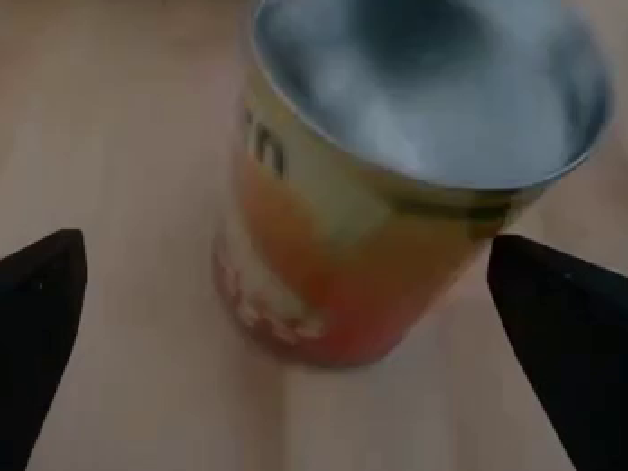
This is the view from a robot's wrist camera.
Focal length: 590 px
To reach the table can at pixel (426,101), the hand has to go right.
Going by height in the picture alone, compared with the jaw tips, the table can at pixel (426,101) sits higher.
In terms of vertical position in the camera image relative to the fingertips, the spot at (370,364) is further down.
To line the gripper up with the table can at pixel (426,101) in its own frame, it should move 2.3 centimetres right and 3.0 centimetres up.
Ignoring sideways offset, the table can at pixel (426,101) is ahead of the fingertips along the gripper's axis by 0.8 centimetres.
